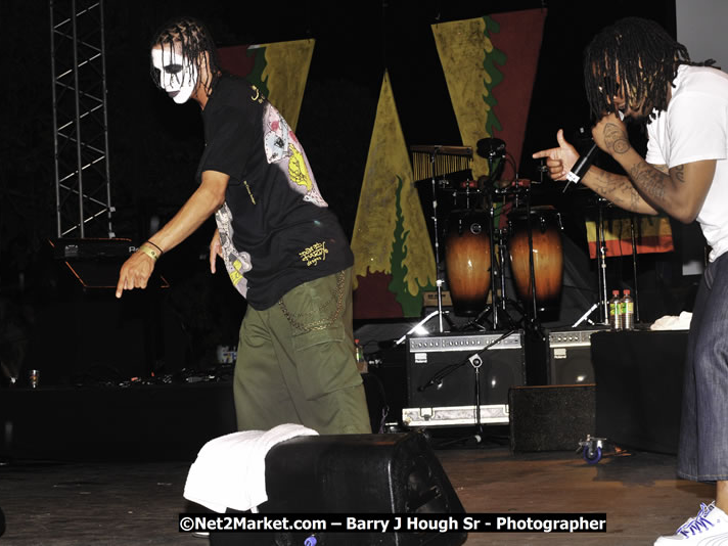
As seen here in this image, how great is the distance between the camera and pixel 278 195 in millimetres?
3018

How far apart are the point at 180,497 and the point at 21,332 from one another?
6.52 meters

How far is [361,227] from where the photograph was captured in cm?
902

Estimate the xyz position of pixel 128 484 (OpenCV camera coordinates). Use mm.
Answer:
(-1460, 1308, 5520)

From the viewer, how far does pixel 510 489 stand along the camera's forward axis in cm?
451

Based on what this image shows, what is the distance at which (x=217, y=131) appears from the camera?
9.60ft

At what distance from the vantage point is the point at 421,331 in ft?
25.0

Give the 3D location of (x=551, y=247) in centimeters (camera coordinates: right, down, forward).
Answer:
(172, -23, 815)

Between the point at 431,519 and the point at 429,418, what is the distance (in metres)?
4.61

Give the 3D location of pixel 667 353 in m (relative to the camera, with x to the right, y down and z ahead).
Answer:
(1.48, 0.39, 4.33)

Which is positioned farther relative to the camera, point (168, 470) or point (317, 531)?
point (168, 470)

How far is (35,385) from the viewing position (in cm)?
728

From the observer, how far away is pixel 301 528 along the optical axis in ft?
7.59

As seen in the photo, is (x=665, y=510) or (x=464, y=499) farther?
(x=464, y=499)

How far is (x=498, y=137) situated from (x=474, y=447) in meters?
3.23

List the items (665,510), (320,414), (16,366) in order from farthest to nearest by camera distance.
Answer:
(16,366)
(665,510)
(320,414)

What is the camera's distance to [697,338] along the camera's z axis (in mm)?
2582

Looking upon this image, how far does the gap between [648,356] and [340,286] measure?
6.99 feet

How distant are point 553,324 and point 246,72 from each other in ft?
13.3

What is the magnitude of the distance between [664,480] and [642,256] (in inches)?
183

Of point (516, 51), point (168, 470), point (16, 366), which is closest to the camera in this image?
point (168, 470)

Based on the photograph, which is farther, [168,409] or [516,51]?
[516,51]

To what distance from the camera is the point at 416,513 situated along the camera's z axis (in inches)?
88.2
